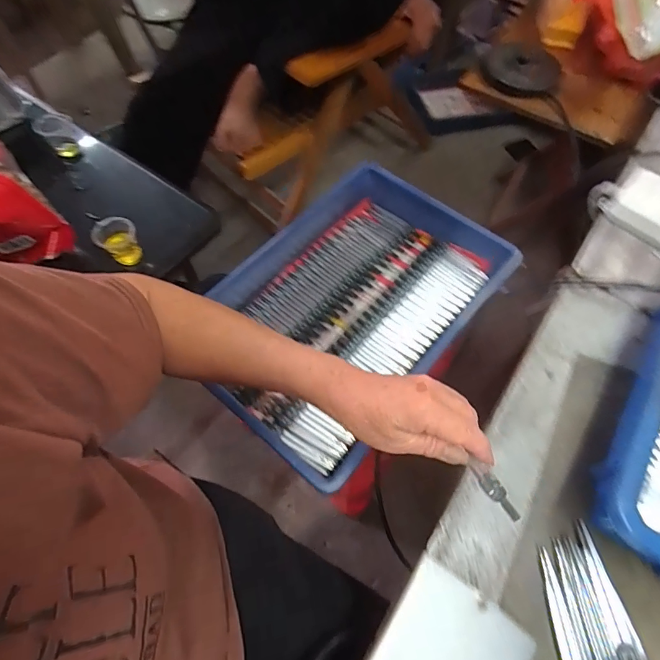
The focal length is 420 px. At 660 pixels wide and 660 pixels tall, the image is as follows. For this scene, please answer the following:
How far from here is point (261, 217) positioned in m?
1.25

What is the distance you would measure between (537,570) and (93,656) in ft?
0.99

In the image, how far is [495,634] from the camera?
0.30 meters

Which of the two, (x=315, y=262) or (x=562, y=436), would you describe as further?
(x=315, y=262)

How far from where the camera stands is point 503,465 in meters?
0.36

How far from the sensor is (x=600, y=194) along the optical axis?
0.50 meters

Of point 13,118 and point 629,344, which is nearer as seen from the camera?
point 629,344

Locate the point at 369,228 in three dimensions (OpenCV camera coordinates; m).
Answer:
(0.066, -0.167, 0.687)

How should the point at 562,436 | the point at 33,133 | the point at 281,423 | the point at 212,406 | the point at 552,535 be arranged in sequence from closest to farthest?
the point at 552,535, the point at 562,436, the point at 281,423, the point at 33,133, the point at 212,406

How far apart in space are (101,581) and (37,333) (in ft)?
0.44

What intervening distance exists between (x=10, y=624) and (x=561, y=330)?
1.489ft

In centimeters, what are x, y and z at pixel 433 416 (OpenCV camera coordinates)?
(7.4, 6.2, 29.7)

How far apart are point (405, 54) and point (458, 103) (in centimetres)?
51.3

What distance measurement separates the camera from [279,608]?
38.0 centimetres

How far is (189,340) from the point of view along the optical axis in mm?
329

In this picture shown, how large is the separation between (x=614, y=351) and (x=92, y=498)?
0.45 m

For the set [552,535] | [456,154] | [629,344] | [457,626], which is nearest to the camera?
[457,626]

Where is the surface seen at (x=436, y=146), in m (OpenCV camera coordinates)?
(0.372, -0.643, 1.452)

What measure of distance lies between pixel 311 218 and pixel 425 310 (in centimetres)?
22.5

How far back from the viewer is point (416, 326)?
59.4 centimetres

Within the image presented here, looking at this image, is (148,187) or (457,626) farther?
(148,187)

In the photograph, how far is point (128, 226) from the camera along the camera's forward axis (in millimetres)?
569

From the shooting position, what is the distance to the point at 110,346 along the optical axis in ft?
0.91
